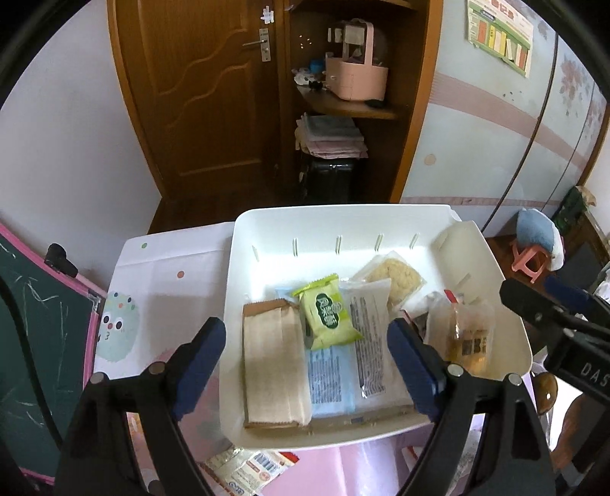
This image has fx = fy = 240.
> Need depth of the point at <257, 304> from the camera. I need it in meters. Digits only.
0.237
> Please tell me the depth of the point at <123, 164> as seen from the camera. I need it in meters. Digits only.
0.884
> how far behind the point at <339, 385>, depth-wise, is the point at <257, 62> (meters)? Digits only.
0.647
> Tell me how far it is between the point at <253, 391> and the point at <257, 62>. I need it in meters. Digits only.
1.263
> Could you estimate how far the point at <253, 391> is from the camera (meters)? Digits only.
0.184
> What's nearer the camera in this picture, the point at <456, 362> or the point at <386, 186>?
point at <456, 362>
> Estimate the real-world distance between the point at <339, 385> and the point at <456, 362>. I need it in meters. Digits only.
0.118
